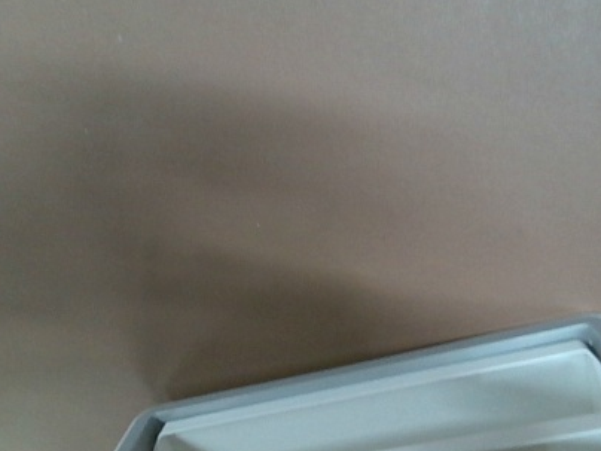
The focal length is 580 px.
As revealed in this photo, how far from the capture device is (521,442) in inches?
9.49

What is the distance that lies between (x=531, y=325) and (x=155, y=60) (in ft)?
0.802

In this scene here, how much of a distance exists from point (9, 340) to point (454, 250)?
0.930 feet

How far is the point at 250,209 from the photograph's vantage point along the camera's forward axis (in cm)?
31.6

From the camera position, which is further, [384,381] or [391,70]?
[384,381]

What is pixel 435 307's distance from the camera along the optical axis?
1.054 ft

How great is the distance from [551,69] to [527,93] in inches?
0.56

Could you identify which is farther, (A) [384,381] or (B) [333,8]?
(A) [384,381]

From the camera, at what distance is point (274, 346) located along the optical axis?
342mm

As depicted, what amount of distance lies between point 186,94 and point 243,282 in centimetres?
10.7

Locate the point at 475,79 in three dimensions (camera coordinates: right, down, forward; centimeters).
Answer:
(8.3, -6.9, 28.2)

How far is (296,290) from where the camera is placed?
1.077 feet

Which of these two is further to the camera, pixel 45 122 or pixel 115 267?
pixel 115 267

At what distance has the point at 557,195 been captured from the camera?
0.294 metres

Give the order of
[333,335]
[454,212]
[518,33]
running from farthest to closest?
[333,335], [454,212], [518,33]

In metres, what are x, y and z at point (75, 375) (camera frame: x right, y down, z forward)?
(-0.148, 0.099, 0.367)

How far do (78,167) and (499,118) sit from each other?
223mm

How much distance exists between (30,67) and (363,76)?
6.81 inches

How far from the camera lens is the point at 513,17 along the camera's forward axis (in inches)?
10.71

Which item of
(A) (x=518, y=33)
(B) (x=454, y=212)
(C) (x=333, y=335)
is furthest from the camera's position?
(C) (x=333, y=335)

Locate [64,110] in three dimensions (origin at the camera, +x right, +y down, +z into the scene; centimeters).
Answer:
(-12.6, -6.1, 31.1)

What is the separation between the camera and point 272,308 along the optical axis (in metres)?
0.334

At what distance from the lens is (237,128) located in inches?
11.92
